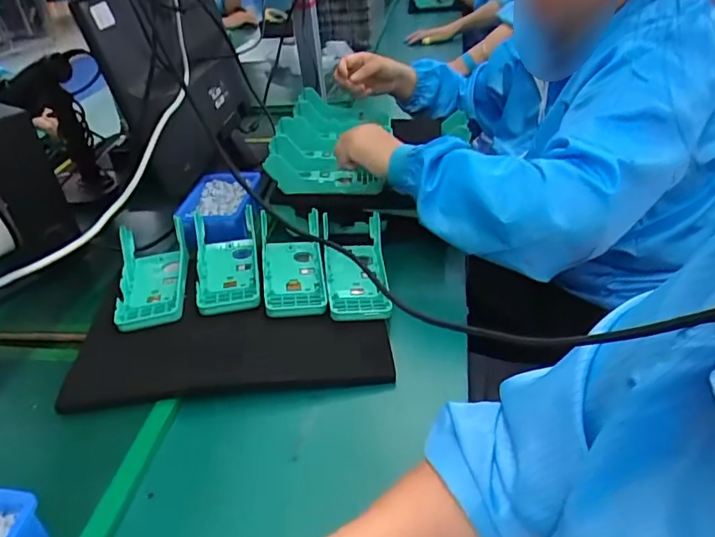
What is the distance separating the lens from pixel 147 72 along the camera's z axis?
753 millimetres

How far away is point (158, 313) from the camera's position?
0.61 m

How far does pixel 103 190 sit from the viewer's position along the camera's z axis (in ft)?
3.15

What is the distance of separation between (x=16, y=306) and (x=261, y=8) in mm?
2040

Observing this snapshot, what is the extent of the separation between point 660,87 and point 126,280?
0.67m

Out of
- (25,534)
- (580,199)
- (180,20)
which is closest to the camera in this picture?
(25,534)

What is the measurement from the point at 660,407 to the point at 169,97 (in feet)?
2.39

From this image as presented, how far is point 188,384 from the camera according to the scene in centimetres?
54.4

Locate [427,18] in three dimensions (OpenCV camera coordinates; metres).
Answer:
(0.304, -1.093, 2.314)

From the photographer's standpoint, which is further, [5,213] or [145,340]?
[5,213]

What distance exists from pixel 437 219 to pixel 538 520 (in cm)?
34.9

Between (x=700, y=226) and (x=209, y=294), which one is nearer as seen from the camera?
(x=209, y=294)

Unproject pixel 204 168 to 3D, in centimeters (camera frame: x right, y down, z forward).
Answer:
(-24.0, -15.7, 82.8)

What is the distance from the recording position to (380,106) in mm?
1024

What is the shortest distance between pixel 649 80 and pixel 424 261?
34.9cm

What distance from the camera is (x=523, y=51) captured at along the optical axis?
78.1cm

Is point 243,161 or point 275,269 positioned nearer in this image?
point 275,269

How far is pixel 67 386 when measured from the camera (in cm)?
53.6

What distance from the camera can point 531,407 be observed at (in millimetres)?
360

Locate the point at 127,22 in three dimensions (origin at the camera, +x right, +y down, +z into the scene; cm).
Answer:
(-30.7, -32.9, 70.9)

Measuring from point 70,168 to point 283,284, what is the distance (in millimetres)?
554

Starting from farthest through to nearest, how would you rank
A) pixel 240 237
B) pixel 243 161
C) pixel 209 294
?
pixel 243 161 > pixel 240 237 > pixel 209 294

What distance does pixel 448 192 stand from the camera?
1.990 ft
